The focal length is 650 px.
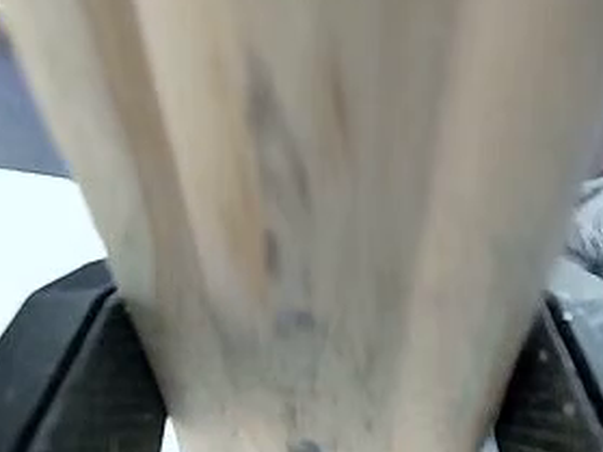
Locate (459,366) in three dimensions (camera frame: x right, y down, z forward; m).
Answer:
(0.017, 0.015, 0.067)

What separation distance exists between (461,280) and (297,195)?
1.7 cm

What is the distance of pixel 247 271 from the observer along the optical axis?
6.4 centimetres

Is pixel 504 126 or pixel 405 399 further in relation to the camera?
pixel 405 399

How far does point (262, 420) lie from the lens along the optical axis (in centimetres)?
8.0

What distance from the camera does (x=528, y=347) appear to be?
7.0cm

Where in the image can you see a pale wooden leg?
(303, 109)

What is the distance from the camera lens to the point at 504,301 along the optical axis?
2.40 inches

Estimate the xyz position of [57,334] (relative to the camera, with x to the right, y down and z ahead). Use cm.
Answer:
(-2.5, 1.1, 6.9)

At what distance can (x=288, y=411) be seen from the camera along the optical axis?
7.8 centimetres

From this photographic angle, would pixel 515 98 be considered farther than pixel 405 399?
No

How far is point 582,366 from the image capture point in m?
0.060

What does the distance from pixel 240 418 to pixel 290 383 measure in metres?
0.011

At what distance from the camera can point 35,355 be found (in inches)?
2.64

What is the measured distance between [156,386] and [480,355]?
0.131 feet

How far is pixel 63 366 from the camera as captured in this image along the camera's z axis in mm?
66
